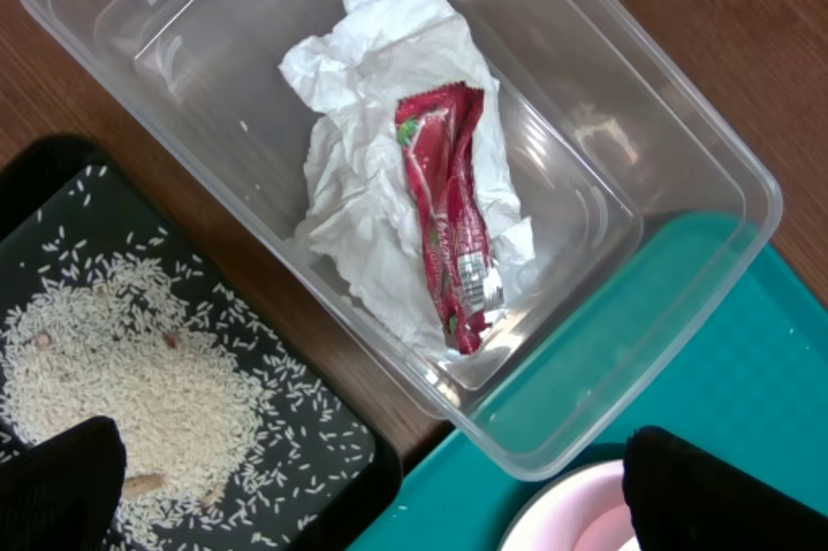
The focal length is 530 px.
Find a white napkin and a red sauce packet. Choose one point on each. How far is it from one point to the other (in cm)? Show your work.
White napkin: pixel (398, 50), depth ≈ 28.9 cm
Red sauce packet: pixel (437, 115), depth ≈ 27.3 cm
Offset across the image ≈ 4.5 cm
Depth offset = 28.9 − 27.3 = 1.6 cm
Straight-line distance = √(offset across the image² + depth offset²) = √(4.5² + 1.6²) = 4.8 cm
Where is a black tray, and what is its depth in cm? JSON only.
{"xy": [63, 178], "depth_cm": 30.2}
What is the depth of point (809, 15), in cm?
36.3
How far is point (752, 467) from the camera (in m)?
0.356
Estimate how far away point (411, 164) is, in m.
0.275
